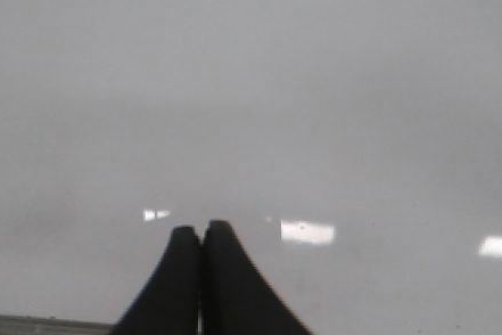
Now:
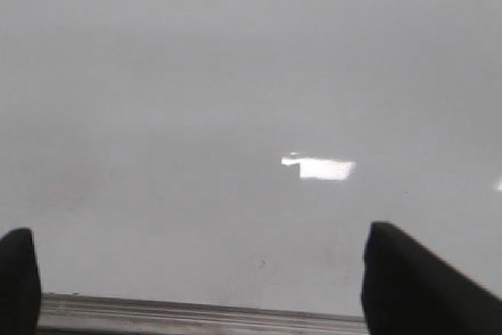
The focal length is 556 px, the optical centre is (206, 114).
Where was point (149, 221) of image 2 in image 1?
[133, 249]
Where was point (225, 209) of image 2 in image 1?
hidden
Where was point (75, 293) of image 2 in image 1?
[56, 320]
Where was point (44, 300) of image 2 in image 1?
[22, 323]
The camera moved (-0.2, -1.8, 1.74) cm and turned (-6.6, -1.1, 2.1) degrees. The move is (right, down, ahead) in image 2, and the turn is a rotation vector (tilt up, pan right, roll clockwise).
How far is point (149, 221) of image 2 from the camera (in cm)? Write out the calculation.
Match in image 1: (133, 249)
Lens distortion: small
Corrected for the turn = (133, 249) rotated by (6.6, 1.1, -2.1) degrees = (149, 185)
Disparity in y = 185 - 221 = -36 px
Pixels from centre = 185 - 114 = 71 px
Depth = (focal length * move down - pixels from centre * move ahead) / disparity = (556 * (-1.8) - 71 * 1.74) / (-36) = (-1000.8 - 123.54) / (-36) = -1124.34 / (-36) = 31.2 cm
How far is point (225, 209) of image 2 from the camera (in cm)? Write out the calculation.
Match in image 1: hidden, so can't triangulate
Depth by eye ~ 31.1 cm
